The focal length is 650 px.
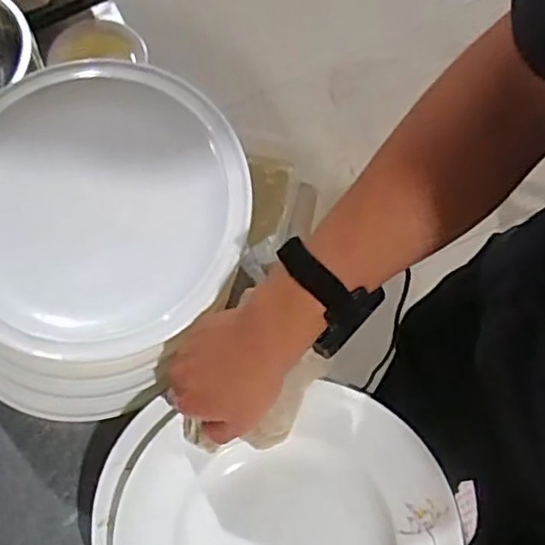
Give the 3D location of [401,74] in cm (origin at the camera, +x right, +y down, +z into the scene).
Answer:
(33.9, -51.7, 194.0)

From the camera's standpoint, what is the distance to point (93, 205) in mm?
635

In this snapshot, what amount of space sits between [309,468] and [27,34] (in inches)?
22.06

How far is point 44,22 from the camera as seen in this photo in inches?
35.26

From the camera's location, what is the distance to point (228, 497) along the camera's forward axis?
58.8 centimetres

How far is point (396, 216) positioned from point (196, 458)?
29.1cm

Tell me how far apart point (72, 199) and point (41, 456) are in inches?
10.61

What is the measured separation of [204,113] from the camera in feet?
2.155

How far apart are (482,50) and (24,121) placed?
16.94 inches

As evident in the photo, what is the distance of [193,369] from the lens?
1.716 ft

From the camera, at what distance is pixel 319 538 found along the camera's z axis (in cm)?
57.2

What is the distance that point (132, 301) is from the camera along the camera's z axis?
22.95 inches

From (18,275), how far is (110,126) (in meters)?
0.177

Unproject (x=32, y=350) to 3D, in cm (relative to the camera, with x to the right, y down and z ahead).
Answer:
(-21.6, 7.1, 56.3)

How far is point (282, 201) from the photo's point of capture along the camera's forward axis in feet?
5.464

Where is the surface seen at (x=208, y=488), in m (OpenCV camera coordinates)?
(-0.062, 0.205, 0.590)

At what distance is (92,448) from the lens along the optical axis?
0.647 meters

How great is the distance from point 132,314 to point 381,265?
227 mm
